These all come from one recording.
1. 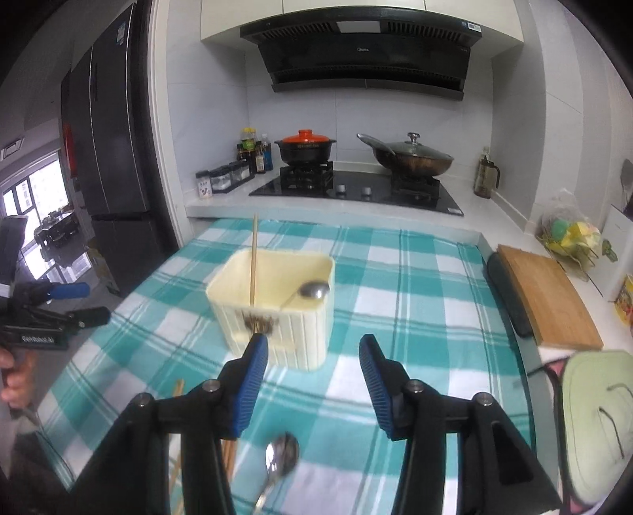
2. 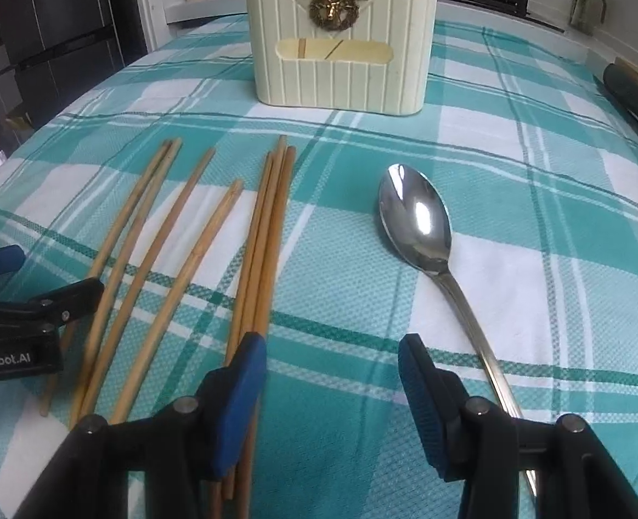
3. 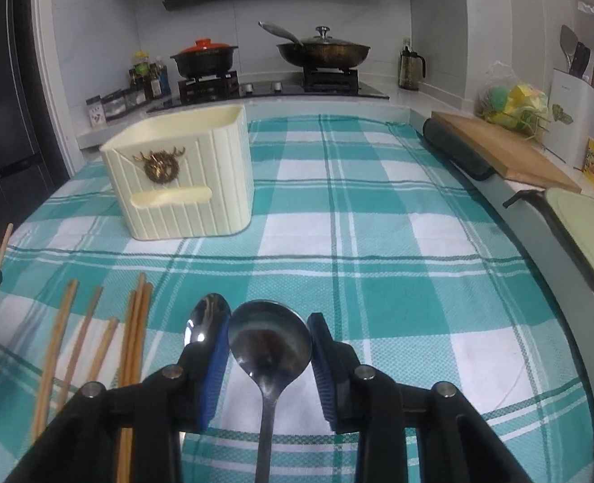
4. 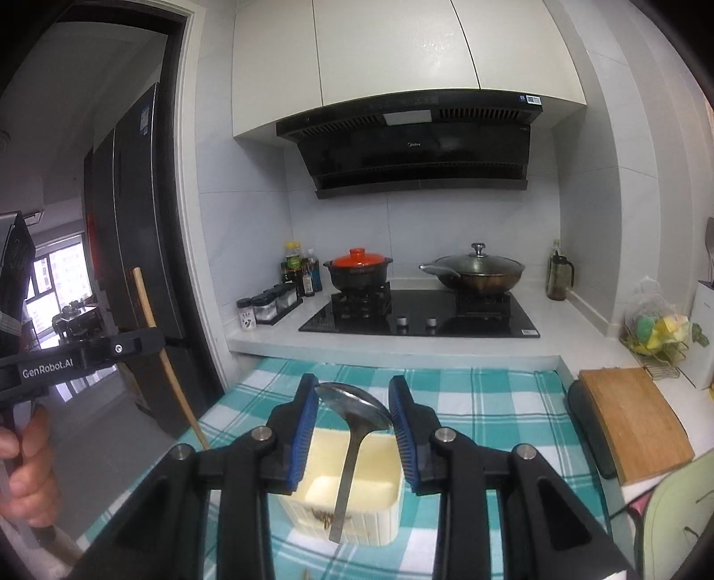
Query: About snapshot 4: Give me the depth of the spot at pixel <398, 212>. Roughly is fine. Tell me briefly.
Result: Close to 112 cm.
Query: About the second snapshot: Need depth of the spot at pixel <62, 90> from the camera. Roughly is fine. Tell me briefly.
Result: It's 86 cm away.
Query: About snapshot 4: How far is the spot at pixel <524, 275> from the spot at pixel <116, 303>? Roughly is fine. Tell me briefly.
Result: About 203 cm apart.
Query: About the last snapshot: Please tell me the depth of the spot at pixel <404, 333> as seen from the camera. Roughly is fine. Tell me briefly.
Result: That's 78 cm.
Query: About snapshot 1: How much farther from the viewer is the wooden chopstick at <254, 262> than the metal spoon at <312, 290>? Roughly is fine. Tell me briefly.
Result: Depth difference is 8 cm.
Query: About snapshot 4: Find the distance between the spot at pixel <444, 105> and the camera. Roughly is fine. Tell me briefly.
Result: About 61 cm from the camera.
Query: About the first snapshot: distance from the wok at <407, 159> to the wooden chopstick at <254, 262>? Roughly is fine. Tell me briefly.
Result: I'd say 62 cm.
